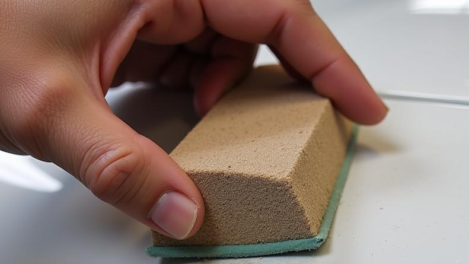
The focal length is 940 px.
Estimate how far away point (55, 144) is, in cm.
33.6
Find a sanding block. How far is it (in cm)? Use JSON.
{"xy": [264, 169], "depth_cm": 32.9}
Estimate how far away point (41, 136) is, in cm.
33.7
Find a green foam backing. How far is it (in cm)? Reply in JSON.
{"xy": [267, 245], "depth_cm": 33.7}
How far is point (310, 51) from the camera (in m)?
0.39
